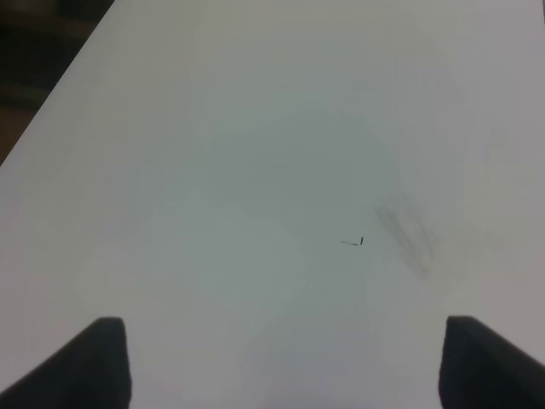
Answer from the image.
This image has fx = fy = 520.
<question>How far does pixel <73, 106> lie from the point of view of this shot? No need to be exact.</question>
<answer>49 centimeters</answer>
<question>How far does pixel <312, 113> lie from the point of view of this shot? No need to be exact.</question>
<answer>49 centimeters</answer>
<question>How far does pixel <266, 82> lie from the point of view of this shot? No need to be exact.</question>
<answer>51 centimeters</answer>
<question>How far does pixel <283, 293> lie from the point of view of this shot? No need to be exact.</question>
<answer>39 centimeters</answer>
<question>How far does pixel <204, 191> lie from the point of view of this shot? No need to be exact.</question>
<answer>44 centimeters</answer>
